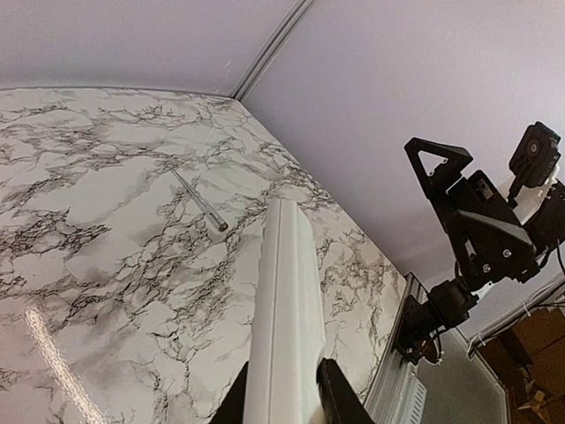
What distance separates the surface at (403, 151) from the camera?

69.1 cm

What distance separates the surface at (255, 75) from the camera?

82.2 cm

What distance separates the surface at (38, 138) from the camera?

30.3 cm

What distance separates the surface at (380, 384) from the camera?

40.1 cm

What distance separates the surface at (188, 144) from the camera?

52.1 cm

